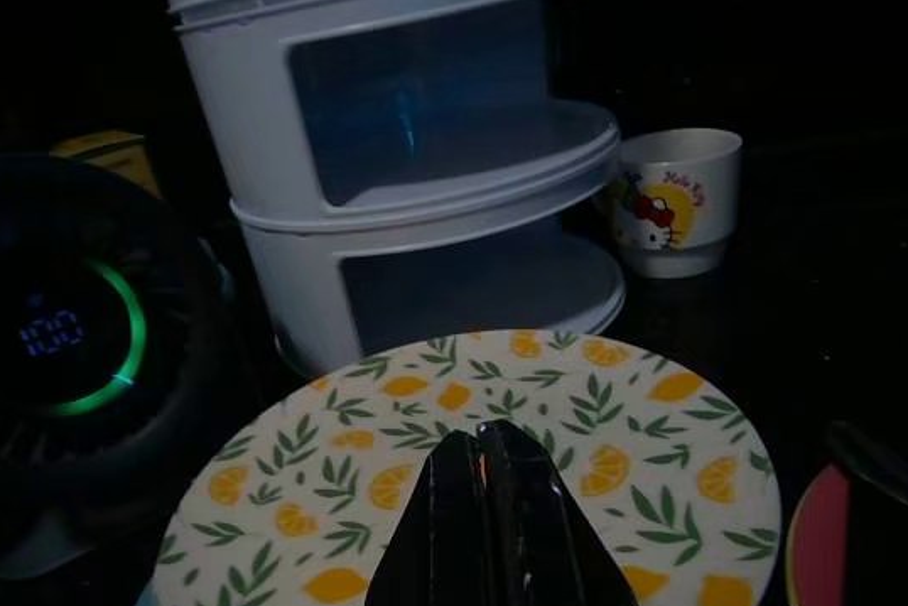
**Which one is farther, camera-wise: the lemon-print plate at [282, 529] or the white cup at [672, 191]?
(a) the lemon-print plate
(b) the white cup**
b

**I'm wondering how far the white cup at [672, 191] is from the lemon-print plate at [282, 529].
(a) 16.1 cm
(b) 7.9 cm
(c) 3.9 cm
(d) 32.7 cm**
d

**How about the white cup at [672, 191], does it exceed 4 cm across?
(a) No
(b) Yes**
b

